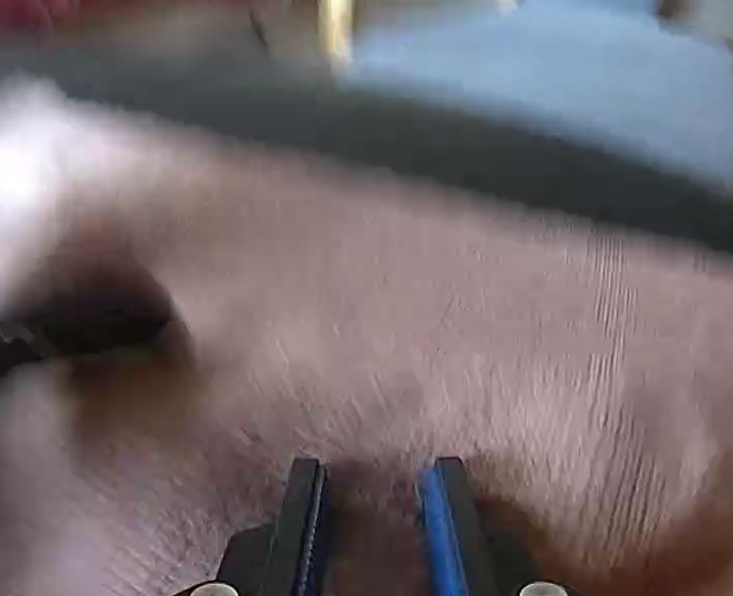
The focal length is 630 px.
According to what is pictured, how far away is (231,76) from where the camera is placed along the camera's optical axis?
0.396 metres

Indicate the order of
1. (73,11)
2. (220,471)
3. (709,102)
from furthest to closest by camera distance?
1. (73,11)
2. (709,102)
3. (220,471)

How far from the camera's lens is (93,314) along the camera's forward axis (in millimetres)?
141

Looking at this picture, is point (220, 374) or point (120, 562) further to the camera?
point (220, 374)

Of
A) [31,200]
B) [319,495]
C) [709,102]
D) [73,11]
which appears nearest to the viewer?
[319,495]

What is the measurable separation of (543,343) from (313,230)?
0.075 m

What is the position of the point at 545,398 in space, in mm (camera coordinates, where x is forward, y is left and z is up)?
(141, -42, -23)

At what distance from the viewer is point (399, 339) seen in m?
0.155

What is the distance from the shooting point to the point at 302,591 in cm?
8.1

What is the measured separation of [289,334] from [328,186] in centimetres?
6.0

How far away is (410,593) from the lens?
0.111 metres

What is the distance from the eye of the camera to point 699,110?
558 mm

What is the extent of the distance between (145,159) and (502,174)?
0.530ft

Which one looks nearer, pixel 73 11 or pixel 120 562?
pixel 120 562

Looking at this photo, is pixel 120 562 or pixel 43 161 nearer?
pixel 120 562

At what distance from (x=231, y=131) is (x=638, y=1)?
183.2 centimetres

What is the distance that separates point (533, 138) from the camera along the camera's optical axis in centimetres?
31.0

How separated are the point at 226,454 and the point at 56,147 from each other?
162 mm

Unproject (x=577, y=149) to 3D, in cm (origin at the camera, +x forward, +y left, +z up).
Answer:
(30.2, -10.7, 7.6)

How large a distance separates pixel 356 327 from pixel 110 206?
0.331 ft

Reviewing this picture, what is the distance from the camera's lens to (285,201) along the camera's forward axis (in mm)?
194

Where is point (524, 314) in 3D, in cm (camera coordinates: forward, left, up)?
(15.9, -4.0, -0.4)

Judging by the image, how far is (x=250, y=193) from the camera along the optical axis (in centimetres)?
19.8
